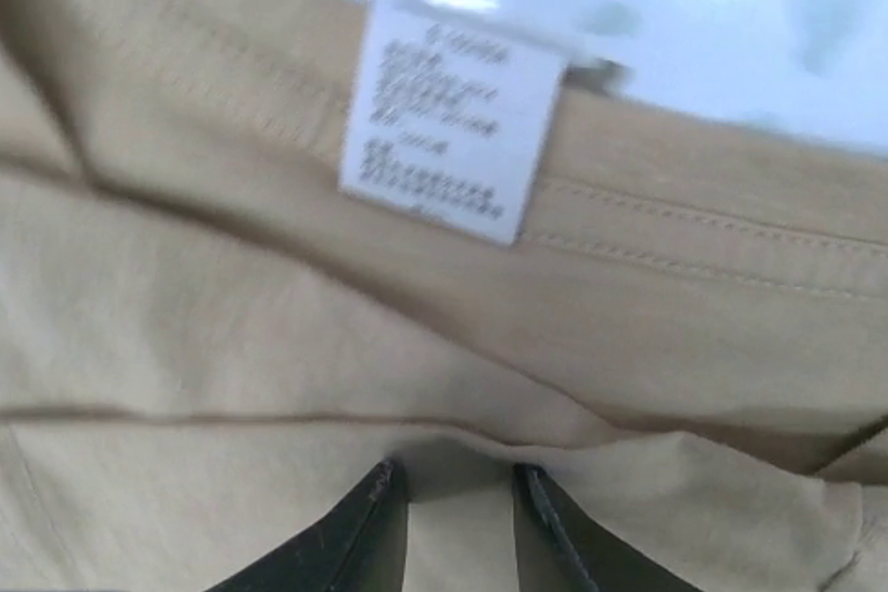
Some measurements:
Pushed sideways the long way to the frame's border, which border does the tan cloth at (139, 327) hit, right or left? Format: JSON -> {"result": "right"}
To find the tan cloth at (139, 327) in a copy of this photo rotated 180 degrees, should you look on the left or right? Format: JSON -> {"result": "right"}
